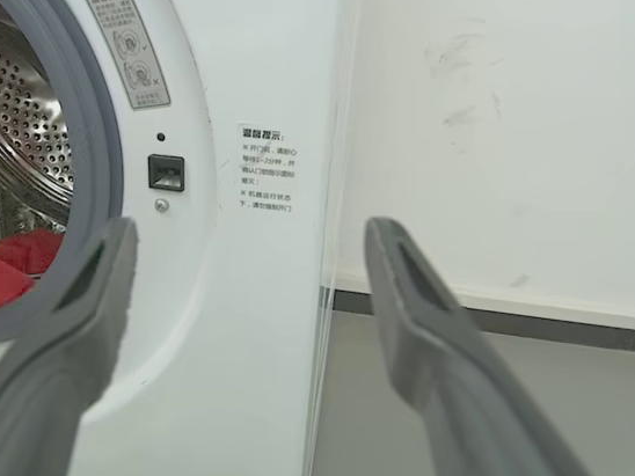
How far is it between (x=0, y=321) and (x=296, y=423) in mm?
231

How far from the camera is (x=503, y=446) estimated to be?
73 millimetres

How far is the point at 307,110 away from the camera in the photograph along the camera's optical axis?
0.293 metres

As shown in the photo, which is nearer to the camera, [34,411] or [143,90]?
[34,411]

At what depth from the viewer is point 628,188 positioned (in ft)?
2.979

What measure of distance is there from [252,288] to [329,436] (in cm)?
51.9

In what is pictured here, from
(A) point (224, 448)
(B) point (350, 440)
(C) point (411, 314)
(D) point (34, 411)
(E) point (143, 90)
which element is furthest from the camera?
(B) point (350, 440)

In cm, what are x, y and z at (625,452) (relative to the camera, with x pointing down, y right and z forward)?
(28.6, 40.7, 83.1)

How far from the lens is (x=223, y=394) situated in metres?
0.388

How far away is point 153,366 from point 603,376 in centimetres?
81.3

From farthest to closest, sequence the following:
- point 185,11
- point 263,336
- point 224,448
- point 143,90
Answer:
point 224,448 → point 263,336 → point 143,90 → point 185,11

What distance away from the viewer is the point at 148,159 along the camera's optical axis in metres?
0.332

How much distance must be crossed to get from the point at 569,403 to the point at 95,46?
2.803 feet

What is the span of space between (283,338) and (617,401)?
746mm

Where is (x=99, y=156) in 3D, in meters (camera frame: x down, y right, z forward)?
(-0.050, -0.135, 0.335)

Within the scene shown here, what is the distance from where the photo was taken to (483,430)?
2.98 inches

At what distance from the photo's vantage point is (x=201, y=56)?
285mm

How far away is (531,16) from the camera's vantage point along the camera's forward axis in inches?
32.14

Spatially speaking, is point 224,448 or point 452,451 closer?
point 452,451

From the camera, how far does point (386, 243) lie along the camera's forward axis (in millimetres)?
104

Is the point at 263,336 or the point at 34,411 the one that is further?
the point at 263,336

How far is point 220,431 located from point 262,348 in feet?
0.277

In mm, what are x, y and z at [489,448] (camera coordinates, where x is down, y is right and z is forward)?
(25, 20, 74)
